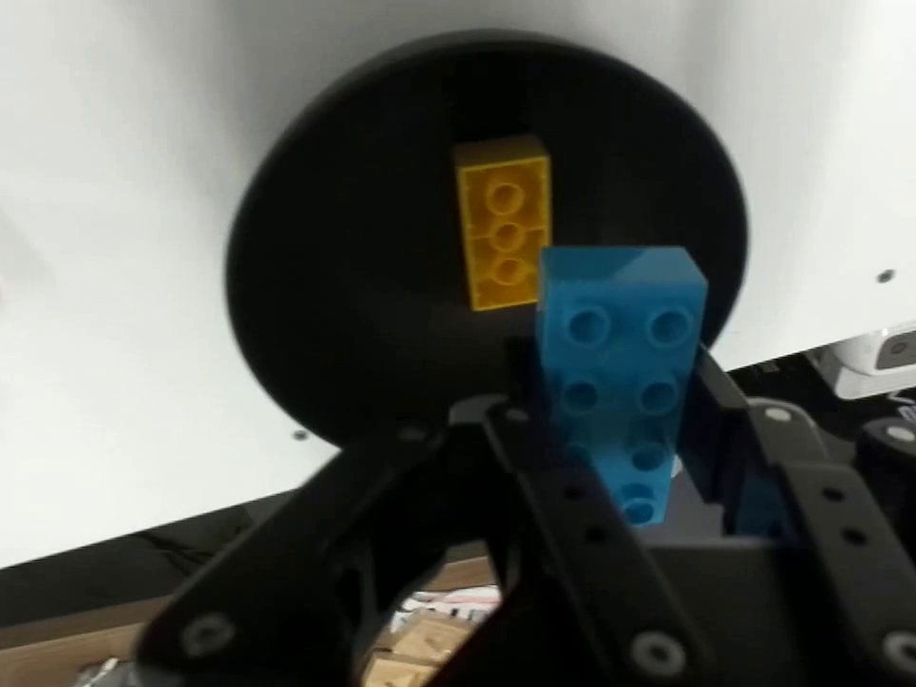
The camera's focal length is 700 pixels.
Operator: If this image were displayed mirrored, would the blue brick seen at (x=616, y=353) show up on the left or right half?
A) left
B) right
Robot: A)
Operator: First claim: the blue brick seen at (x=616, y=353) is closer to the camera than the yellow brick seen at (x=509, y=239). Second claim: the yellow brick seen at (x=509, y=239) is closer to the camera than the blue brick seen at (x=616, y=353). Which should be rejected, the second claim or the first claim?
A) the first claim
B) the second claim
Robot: B)
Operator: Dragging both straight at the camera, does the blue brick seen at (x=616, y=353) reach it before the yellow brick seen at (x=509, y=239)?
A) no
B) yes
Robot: B)
